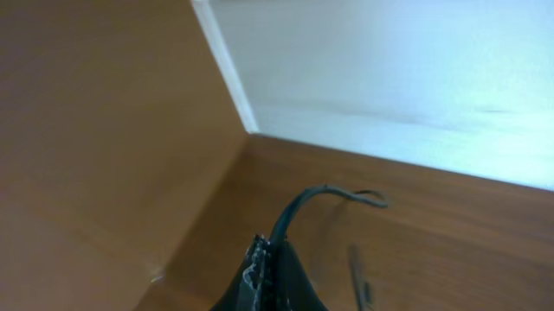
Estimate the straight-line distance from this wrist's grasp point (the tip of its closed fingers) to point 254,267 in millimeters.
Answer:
23

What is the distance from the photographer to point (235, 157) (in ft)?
2.434

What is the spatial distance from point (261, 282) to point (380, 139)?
598 millimetres

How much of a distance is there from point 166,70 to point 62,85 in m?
0.181

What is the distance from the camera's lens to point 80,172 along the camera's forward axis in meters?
0.412

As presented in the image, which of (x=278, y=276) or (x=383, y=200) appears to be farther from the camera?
(x=383, y=200)

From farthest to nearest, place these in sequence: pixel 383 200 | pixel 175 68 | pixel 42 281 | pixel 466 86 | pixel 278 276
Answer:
pixel 383 200 > pixel 175 68 > pixel 466 86 > pixel 42 281 > pixel 278 276

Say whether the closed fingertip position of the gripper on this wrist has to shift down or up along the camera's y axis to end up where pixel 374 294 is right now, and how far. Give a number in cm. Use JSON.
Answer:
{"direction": "down", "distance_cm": 19.9}

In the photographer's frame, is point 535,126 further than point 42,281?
Yes

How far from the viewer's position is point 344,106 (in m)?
0.586

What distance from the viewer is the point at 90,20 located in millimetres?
395

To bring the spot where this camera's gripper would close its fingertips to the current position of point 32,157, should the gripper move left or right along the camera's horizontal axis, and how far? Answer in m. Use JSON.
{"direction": "left", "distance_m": 0.313}

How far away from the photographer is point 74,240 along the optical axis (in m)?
0.419

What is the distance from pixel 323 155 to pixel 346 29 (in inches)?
11.96

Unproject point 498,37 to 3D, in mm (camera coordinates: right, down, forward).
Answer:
(305, -164, 384)

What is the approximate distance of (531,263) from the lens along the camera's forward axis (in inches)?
17.77

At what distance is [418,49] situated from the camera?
17.33 inches

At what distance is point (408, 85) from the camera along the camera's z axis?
1.613 feet

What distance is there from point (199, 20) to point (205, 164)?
0.313 metres

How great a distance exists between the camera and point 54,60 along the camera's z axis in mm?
364

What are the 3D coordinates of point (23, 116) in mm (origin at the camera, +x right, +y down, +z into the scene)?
(-313, -49, 343)

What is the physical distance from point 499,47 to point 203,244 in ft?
2.019

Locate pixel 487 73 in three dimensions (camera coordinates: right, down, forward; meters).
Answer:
(0.321, -0.125, 0.424)

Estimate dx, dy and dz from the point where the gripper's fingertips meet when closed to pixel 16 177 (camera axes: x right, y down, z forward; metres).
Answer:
(-0.323, -0.007, 0.249)

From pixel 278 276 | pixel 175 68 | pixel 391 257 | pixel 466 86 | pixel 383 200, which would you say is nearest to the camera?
pixel 278 276

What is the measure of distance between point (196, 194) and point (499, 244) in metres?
0.599

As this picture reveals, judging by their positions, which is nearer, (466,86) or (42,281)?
(42,281)
